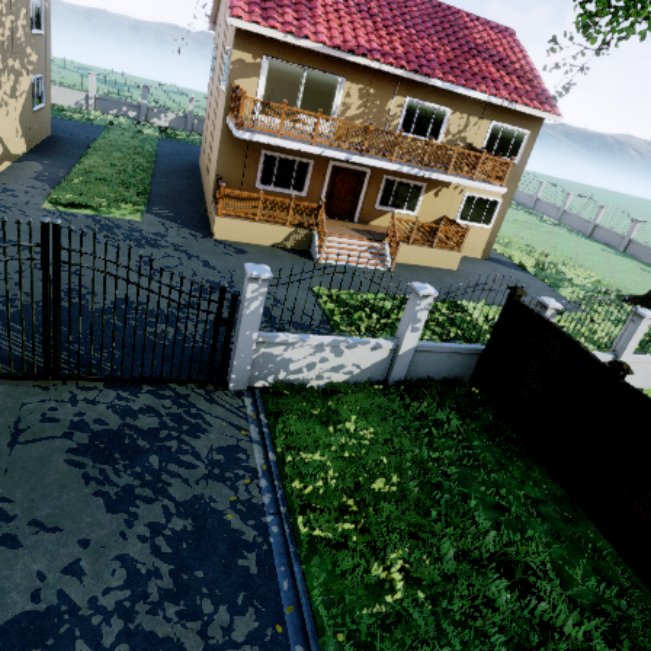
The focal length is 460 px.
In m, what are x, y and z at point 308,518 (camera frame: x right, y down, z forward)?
(-0.24, 2.81, 7.04)

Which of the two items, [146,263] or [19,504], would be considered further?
[146,263]

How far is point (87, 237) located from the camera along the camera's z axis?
44.5 ft

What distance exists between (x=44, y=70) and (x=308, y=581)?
24.2 metres

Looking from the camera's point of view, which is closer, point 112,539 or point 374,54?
point 112,539

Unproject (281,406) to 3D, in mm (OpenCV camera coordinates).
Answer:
(-826, 1491, 8900)

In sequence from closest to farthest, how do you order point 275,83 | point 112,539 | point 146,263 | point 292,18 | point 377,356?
point 112,539
point 377,356
point 146,263
point 292,18
point 275,83

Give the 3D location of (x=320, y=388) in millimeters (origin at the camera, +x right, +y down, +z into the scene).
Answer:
(-95, 1265, 9634)

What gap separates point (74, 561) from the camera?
5700 mm

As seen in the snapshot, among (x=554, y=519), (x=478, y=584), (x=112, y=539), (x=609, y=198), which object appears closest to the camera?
(x=112, y=539)

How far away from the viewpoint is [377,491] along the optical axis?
7509 millimetres

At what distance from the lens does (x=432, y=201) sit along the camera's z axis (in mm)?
19575

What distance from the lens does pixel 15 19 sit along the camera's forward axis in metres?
16.3

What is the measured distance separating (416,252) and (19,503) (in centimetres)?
1524

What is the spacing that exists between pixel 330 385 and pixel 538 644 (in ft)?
17.7

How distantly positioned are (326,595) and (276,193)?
14.5m

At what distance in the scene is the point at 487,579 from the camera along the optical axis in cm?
661

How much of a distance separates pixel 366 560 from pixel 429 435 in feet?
9.97

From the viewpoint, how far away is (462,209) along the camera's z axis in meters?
20.2

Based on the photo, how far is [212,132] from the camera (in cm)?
1901

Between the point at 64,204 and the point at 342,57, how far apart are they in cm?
1050

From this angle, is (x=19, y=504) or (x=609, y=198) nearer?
(x=19, y=504)

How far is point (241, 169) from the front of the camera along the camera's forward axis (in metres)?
16.8
